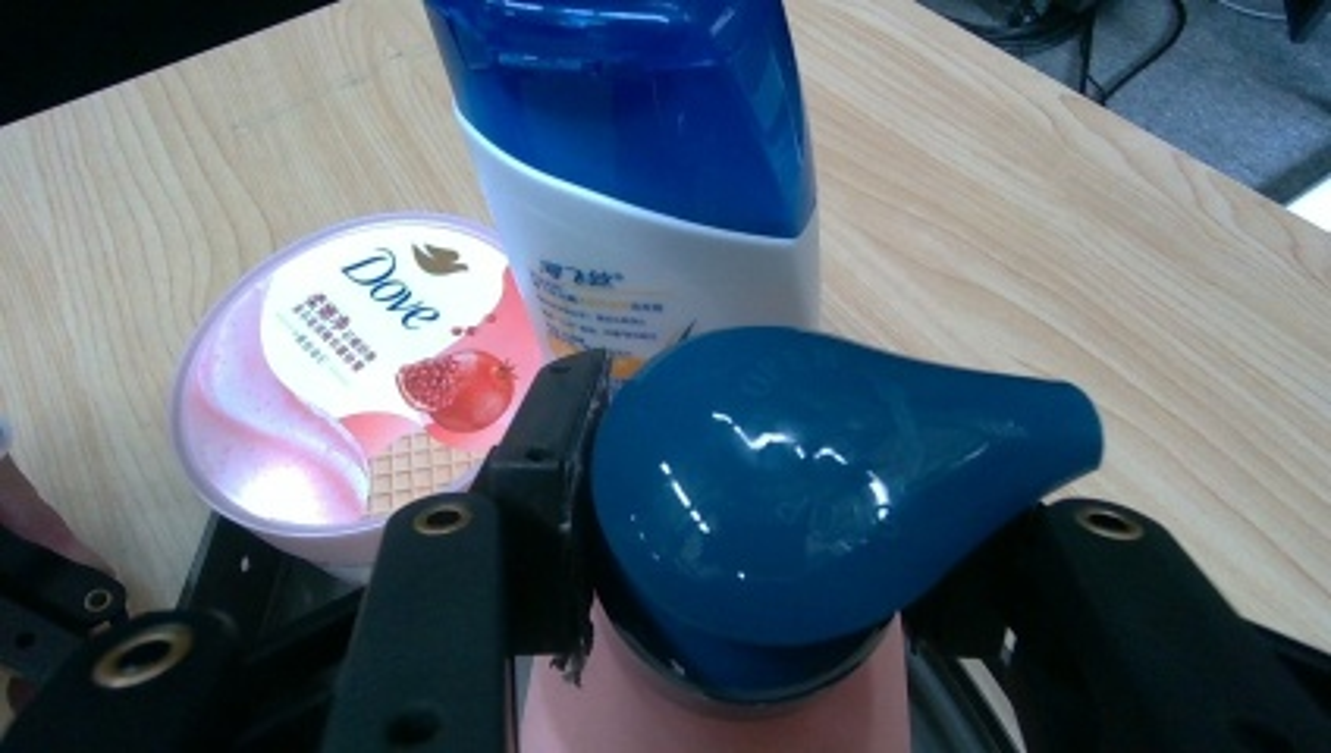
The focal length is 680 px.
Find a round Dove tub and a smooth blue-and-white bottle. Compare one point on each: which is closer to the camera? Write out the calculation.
Round Dove tub: at (356, 368), depth: about 16.7 cm
Smooth blue-and-white bottle: at (660, 174), depth: about 9.2 cm
Compare the depths: 9.2 < 16.7
Closer: smooth blue-and-white bottle
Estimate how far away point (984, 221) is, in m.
0.28
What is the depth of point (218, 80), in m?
0.36
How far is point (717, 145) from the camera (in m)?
0.09
